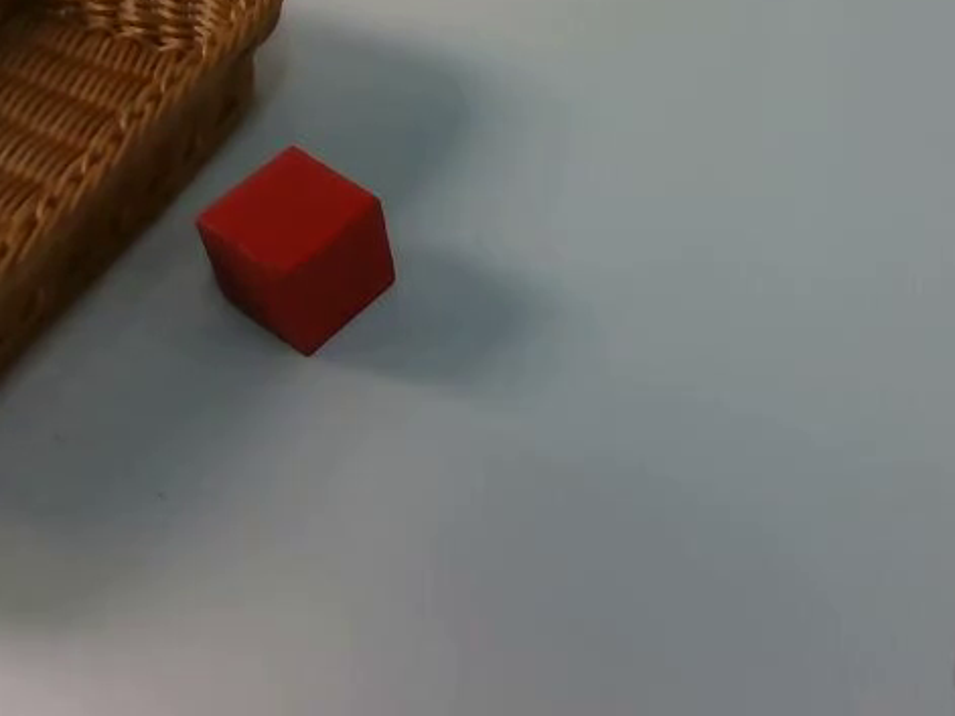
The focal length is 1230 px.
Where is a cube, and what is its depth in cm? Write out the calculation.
Position in the image: (297, 238)
Edges: (245, 181), (358, 312)
Size in the image = sqrt((358 - 245)^2 + (312 - 181)^2) = 173 px
Physical size: about 6.6 cm
Depth = focal length * physical size / size in the image = 1230 * 6.6 / 173 = 46.9 cm
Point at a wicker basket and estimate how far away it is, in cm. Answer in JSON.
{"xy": [110, 17], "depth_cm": 60.3}
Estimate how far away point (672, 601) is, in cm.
41.1
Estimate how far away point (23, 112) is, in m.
0.57
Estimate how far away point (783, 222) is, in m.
0.53
